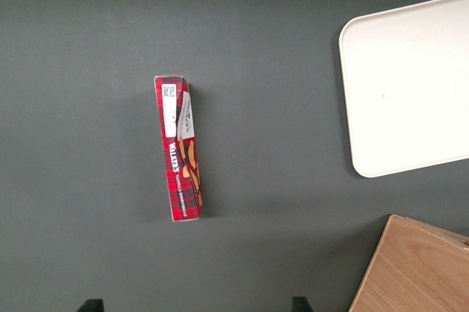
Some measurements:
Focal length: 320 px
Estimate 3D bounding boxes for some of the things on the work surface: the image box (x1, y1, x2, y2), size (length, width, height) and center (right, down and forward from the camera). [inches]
red plaid cookie box: [154, 75, 202, 221], [8.0, 1.8, 4.7], [-3.2, -0.5, 19.9] in

